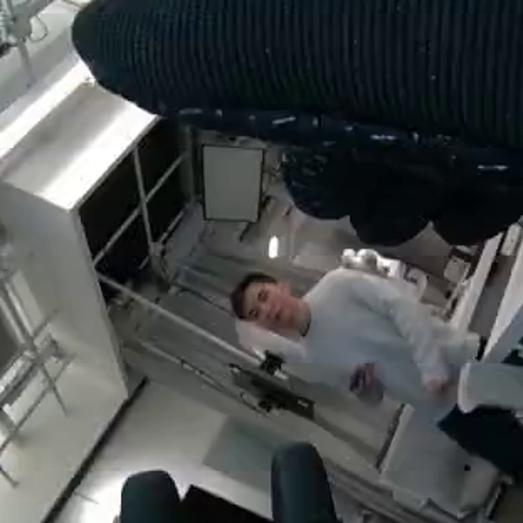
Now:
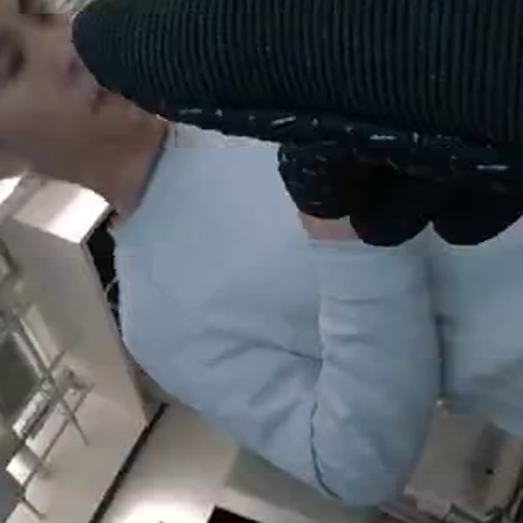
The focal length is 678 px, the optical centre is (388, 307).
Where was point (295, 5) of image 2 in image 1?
moved
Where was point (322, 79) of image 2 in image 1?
on the gripper
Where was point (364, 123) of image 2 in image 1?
on the gripper
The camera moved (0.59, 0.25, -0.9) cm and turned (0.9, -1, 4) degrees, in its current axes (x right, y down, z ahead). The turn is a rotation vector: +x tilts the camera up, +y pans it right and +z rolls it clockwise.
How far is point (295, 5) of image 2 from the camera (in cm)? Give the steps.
In image 1: it moved, so can't triangulate
Depth by eye ≈ 8.3 cm
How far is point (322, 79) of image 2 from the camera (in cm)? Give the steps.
In image 1: it moves with the camera, so can't triangulate
Depth by eye ≈ 8.4 cm
